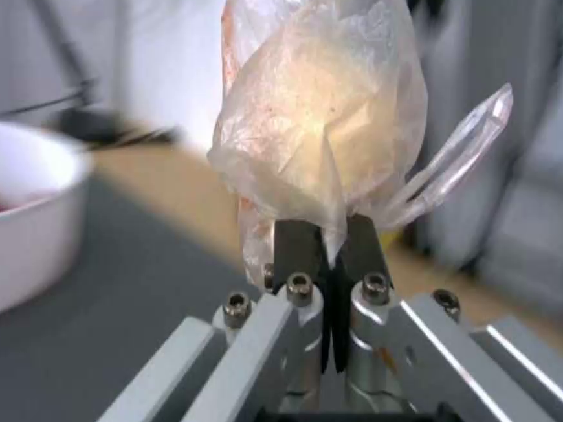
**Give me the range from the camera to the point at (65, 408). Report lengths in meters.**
0.266 m.

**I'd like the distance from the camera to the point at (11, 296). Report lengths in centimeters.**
32.3 cm.

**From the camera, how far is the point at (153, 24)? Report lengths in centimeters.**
81.4 cm.

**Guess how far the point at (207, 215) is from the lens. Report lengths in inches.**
22.3 in.

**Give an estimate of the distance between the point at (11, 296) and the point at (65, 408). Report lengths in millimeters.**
125 mm.

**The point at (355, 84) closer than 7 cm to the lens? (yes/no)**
No.

